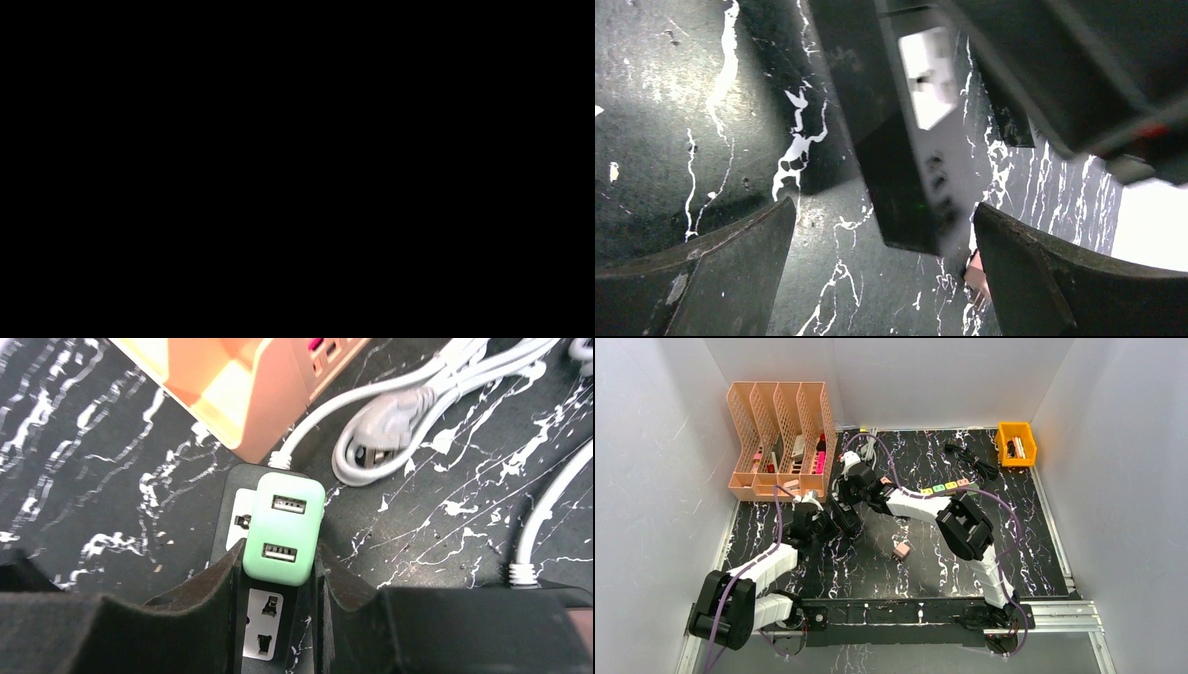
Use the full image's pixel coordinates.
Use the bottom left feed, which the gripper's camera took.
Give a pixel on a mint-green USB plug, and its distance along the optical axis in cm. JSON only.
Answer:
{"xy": [283, 528], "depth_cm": 12.2}

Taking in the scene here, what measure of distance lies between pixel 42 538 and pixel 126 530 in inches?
3.60

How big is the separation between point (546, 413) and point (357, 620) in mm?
234

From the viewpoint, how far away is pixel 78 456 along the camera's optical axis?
0.932 feet

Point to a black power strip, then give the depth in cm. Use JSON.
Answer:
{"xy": [265, 627], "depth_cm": 18.0}

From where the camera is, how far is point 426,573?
0.205 m

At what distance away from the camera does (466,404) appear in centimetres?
21.5

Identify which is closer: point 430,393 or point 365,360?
point 430,393

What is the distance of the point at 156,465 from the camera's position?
26.3 centimetres

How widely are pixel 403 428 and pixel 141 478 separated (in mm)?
219

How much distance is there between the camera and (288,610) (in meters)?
0.179

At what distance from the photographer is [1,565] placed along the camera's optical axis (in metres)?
0.151

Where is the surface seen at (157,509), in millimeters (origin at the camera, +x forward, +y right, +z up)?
(257, -119, 0)

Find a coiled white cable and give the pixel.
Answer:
(390,429)

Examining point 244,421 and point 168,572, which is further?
point 168,572

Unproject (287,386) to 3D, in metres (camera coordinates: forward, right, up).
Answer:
(0.197, -0.007, 0.080)

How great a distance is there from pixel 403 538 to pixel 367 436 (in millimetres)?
75

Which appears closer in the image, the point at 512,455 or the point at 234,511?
the point at 234,511

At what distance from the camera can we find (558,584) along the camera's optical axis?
18.4cm

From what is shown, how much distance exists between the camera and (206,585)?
8.7 centimetres
